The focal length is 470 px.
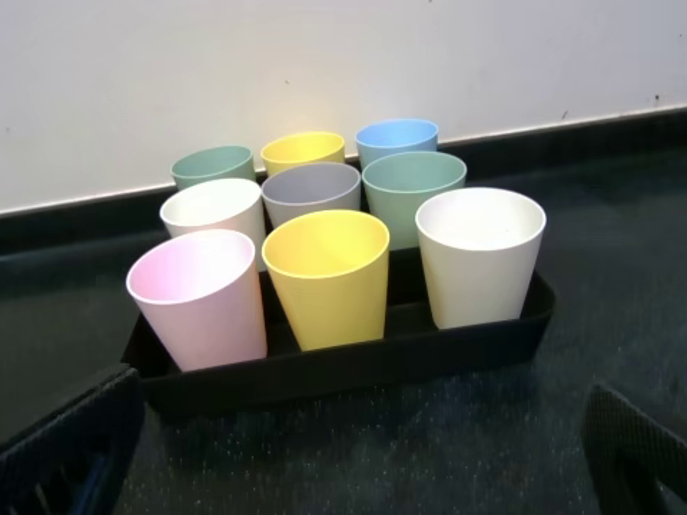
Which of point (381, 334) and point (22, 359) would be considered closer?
point (381, 334)

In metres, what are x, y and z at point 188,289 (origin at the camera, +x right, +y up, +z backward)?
(-0.100, -0.021, -0.298)

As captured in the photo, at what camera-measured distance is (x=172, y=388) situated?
0.267 m

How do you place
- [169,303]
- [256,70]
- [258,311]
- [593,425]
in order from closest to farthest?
[593,425]
[169,303]
[258,311]
[256,70]

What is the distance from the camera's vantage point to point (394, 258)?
1.086ft

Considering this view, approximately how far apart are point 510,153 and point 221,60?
0.315 metres

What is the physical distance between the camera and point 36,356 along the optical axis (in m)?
0.359

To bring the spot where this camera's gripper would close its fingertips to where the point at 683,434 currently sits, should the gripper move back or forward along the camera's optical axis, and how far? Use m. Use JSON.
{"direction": "back", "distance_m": 0.027}

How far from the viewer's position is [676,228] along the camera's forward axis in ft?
1.288

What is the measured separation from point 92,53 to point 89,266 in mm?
208

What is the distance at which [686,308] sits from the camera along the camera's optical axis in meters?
0.315

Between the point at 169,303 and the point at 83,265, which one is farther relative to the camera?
the point at 83,265

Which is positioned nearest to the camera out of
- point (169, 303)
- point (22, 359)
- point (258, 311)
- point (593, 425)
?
point (593, 425)

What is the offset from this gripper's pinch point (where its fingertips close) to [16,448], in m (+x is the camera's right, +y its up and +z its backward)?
(-0.051, 0.006, 0.025)

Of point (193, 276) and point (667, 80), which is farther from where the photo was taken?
point (667, 80)

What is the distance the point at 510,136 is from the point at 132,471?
457mm

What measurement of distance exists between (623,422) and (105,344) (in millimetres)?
372

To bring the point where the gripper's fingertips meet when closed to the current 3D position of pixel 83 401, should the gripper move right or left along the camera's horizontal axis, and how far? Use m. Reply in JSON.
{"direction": "left", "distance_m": 0.048}

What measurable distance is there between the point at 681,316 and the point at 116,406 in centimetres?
34.7

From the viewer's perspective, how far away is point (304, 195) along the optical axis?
381 millimetres

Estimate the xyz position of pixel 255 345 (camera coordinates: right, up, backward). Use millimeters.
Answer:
(-54, -54, -282)

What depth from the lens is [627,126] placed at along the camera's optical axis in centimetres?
50.4

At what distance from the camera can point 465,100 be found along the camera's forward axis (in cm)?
48.9

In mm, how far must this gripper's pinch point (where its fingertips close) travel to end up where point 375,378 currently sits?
192

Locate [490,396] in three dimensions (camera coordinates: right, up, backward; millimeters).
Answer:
(87, -83, -275)

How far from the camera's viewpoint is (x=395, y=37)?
1.483 feet

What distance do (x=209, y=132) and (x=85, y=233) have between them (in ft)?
0.595
